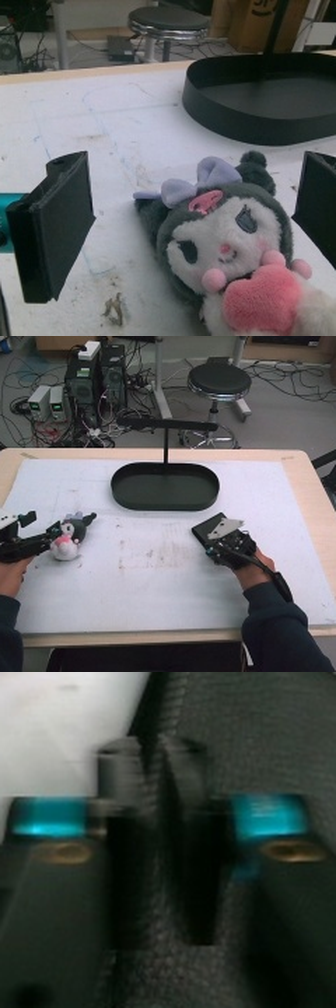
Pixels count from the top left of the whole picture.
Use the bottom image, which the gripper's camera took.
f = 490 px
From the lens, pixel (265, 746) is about 5.2 inches away.
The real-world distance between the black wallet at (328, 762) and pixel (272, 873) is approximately 3.1 inches.
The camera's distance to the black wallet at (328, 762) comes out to 5.6 inches.
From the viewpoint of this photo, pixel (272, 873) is 3.0 inches away.
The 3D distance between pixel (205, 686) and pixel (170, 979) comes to 3.0 inches.
